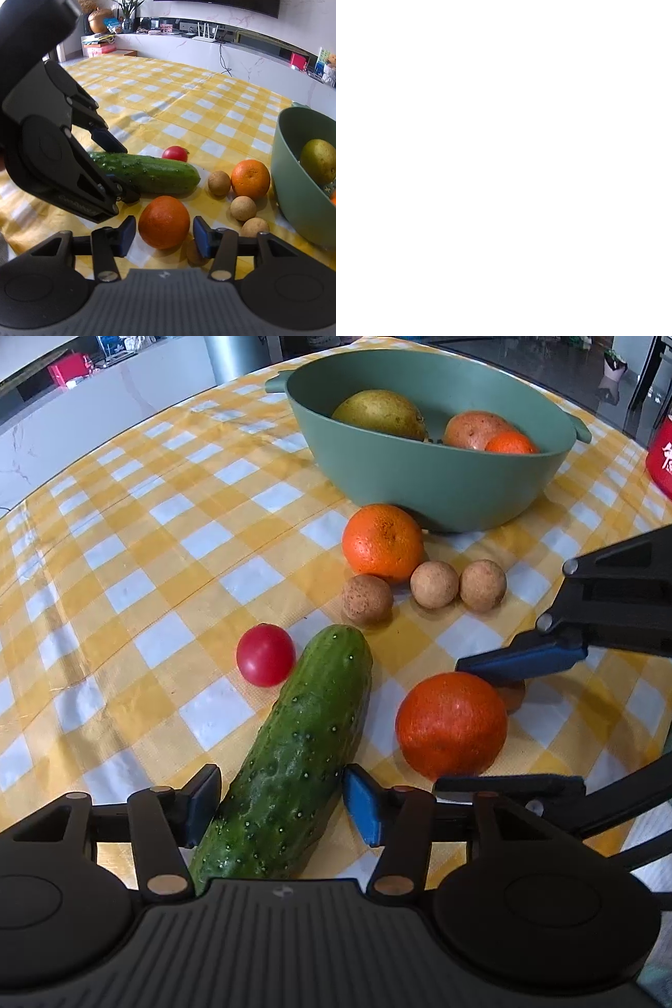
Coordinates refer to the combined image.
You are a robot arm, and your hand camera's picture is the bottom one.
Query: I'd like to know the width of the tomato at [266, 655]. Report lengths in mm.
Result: 28 millimetres
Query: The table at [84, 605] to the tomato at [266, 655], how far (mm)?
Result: 149 millimetres
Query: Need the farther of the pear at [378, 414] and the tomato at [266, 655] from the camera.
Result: the pear
